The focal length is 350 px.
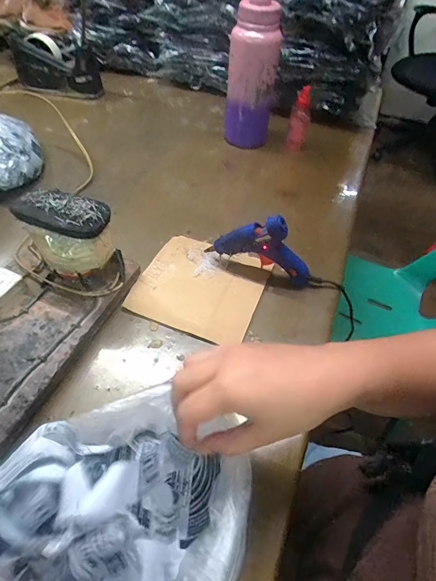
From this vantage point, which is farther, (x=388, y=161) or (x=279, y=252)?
(x=388, y=161)

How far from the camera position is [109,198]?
60.2 cm

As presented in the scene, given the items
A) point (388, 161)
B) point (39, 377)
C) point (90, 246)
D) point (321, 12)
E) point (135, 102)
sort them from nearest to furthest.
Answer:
point (39, 377), point (90, 246), point (321, 12), point (135, 102), point (388, 161)

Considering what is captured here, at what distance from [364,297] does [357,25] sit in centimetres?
59.1

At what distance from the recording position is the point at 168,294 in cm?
46.1

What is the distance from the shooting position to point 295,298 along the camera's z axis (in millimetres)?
467

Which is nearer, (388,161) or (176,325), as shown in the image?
(176,325)

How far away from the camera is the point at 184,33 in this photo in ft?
2.83

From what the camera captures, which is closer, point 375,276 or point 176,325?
point 176,325

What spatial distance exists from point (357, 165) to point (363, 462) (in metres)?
0.65

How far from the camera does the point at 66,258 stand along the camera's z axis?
1.251 feet

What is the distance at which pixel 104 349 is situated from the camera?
16.01 inches

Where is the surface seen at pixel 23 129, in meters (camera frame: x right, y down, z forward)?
(-0.362, -0.300, 0.649)

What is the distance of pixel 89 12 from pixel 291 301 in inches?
38.38

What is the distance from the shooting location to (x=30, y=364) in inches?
14.08

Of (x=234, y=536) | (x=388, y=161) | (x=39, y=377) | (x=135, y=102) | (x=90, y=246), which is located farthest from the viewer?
(x=388, y=161)

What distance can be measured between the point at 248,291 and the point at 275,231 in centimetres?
8.9

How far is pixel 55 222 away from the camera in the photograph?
358 millimetres

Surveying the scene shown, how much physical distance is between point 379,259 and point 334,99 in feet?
4.64

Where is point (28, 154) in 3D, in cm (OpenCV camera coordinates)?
(-32.7, -23.5, 60.4)

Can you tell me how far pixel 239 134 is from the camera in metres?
0.79

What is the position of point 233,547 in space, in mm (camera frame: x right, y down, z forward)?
(10, 167, 226)

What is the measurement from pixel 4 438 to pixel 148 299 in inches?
8.20
